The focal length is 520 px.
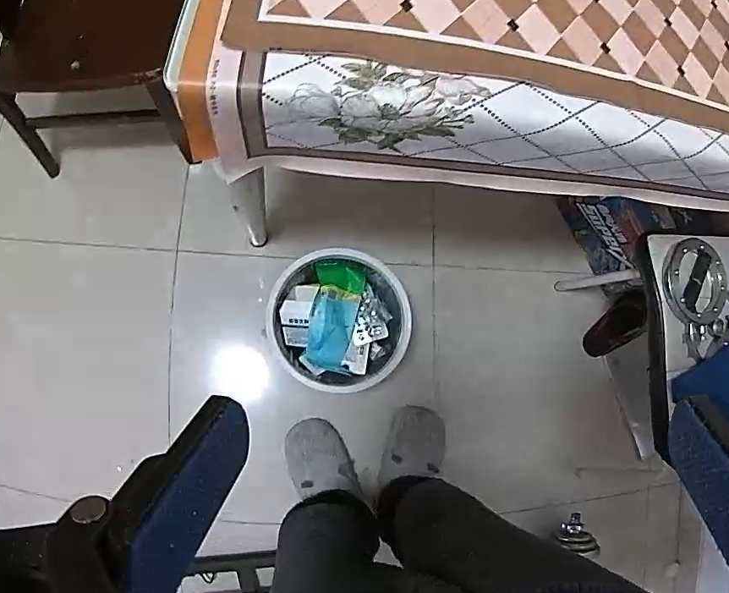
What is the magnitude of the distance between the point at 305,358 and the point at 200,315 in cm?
37.0

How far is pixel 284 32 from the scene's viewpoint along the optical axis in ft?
1.477

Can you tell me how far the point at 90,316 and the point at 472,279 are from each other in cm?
90.7

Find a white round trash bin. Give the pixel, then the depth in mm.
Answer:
[292, 365], 876 mm

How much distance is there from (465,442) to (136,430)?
29.48 inches

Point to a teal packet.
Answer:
(330, 324)

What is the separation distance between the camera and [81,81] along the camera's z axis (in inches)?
28.68

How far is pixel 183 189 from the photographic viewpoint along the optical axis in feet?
3.780

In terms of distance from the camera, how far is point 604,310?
4.113 feet

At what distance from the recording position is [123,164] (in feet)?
3.733

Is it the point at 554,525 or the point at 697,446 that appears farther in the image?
the point at 554,525

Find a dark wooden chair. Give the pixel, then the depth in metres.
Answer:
(89, 5), 0.746 metres

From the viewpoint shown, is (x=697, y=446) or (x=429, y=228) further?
(x=429, y=228)

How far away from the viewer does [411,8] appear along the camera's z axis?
1.555 ft

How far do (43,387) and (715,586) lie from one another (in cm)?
184.9

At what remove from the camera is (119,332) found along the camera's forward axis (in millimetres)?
1083

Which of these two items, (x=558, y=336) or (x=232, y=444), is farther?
(x=558, y=336)

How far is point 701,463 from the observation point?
0.087 meters

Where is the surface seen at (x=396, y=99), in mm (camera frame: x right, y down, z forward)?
(26, -182, 456)

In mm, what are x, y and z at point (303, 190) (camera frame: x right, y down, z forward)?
(-147, -243, 1190)
